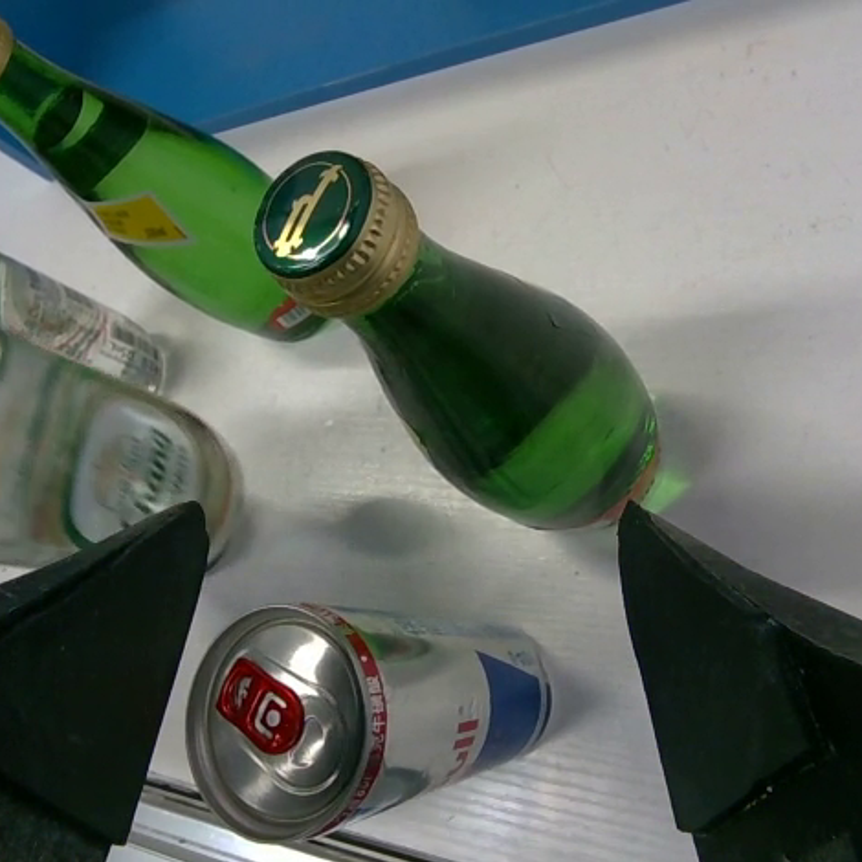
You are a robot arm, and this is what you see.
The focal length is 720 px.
the depth at the blue-silver can located at [365, 707] in millimeters? Digits only.
157

Does the blue-silver can located at [365, 707] have a width larger than 30 mm? Reply YES or NO.
YES.

